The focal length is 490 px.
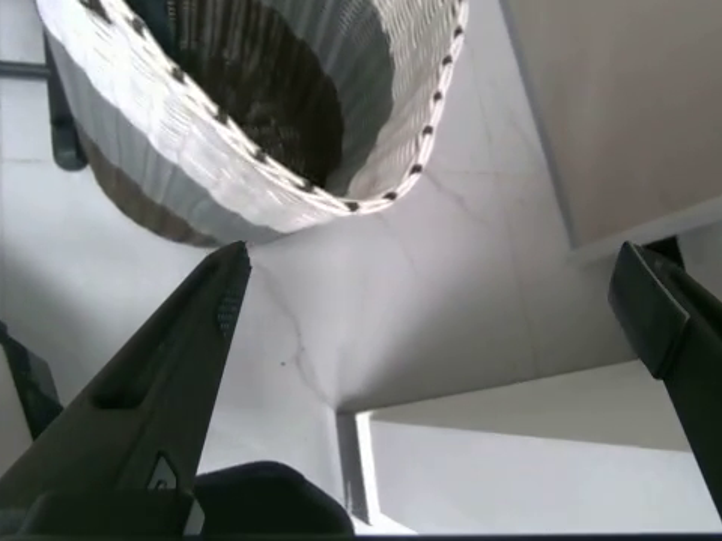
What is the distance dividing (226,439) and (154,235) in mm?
299

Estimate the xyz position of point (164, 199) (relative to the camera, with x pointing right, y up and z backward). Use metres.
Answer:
(-0.209, 0.076, -0.532)

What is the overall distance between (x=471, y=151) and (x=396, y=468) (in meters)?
0.632

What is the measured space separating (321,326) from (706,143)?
2.276 ft

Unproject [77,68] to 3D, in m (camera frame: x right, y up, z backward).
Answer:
(-0.237, 0.170, -0.420)

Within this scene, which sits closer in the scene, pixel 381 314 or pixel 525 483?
pixel 525 483

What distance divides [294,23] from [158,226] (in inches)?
13.09

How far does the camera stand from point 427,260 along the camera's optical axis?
33.59 inches

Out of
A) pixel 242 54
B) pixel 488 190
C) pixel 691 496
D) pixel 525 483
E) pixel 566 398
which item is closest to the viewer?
pixel 691 496

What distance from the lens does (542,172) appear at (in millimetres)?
1019

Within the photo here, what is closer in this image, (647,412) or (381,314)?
(647,412)

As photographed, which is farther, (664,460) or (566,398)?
(566,398)

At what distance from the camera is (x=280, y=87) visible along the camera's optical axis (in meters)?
0.742

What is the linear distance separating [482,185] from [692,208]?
0.368m

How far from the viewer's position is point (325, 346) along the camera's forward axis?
74.0cm

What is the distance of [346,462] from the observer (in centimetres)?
69.3

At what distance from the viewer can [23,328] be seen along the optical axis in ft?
2.036

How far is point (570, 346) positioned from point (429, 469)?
1.762ft

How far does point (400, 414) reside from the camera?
24.71 inches

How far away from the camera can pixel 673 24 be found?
783mm

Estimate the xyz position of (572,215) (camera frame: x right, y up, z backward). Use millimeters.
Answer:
(443, 115, -987)

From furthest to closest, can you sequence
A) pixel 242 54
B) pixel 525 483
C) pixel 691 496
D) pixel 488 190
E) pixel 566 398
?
pixel 488 190, pixel 242 54, pixel 566 398, pixel 525 483, pixel 691 496

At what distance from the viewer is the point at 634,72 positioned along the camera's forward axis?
2.784 feet
